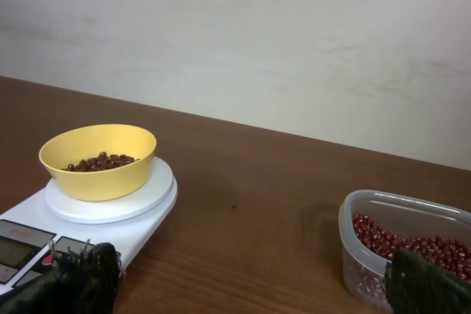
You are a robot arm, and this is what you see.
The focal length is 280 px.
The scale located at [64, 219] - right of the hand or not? No
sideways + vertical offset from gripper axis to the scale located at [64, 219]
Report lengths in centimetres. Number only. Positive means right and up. (-20.3, -11.1)
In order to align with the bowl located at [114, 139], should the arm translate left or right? left
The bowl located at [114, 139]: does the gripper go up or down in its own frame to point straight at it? down
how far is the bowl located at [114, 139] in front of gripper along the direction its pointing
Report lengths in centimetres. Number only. 27.8
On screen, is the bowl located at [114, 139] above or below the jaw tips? Above
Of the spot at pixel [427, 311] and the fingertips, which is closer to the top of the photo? The fingertips
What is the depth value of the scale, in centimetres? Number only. 29.4
